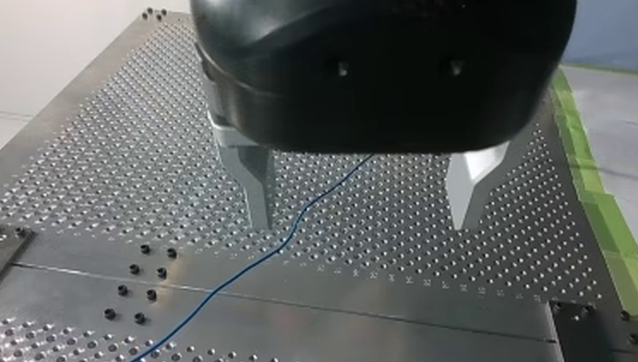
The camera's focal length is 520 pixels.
Let me know the depth of pixel (321, 218).
(a) 12.3 inches (b) 25.4 inches
Answer:
(b)
Let me know the depth of pixel (21, 355).
(a) 12.4 inches (b) 18.6 inches (c) 27.9 inches (d) 8.3 inches
Answer:
(b)
Let me know the depth of pixel (146, 318).
(a) 35.1 inches (b) 105.9 inches (c) 20.2 inches (d) 61.0 inches
Answer:
(c)
Let me know the depth of pixel (614, 266).
(a) 46.2 inches (b) 12.6 inches (c) 6.6 inches (d) 24.1 inches
Answer:
(d)
Let me know the depth of pixel (628, 81).
(a) 19.0 inches (b) 39.8 inches (c) 83.4 inches (d) 9.1 inches
Answer:
(b)
